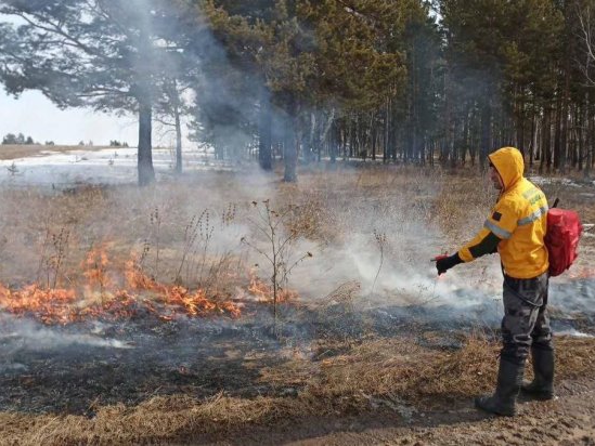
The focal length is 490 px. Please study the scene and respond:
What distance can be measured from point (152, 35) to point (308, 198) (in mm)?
5113

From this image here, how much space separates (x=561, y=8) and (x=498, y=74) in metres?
5.84

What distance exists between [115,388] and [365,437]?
2.02 m

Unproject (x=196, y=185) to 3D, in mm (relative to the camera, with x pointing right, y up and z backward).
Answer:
(-3104, 1156, -15413)

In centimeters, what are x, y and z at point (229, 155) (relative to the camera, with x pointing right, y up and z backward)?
(-338, 338, -2476)

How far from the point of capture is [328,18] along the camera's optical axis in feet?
44.3

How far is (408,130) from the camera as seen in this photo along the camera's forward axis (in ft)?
125

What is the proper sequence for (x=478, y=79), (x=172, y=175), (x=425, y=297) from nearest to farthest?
(x=425, y=297) < (x=172, y=175) < (x=478, y=79)

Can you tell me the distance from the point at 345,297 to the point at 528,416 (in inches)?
119

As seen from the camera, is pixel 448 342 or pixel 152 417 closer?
pixel 152 417

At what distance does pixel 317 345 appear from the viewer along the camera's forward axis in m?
4.91

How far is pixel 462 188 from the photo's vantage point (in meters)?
15.2

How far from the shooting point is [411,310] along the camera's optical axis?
5.87 m

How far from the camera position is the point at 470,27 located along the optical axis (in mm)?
22253

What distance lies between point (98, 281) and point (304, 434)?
4.17 metres

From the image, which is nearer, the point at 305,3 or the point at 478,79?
the point at 305,3

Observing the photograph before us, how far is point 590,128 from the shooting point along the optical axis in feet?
104

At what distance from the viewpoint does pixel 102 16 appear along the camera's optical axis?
1141 cm

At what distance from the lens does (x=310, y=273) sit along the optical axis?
294 inches

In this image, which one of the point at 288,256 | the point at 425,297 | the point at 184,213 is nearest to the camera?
the point at 425,297

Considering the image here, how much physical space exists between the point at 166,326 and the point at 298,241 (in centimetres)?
366

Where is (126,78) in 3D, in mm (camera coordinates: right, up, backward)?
(-4223, 3581, -12425)

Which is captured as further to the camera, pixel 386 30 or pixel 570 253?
pixel 386 30
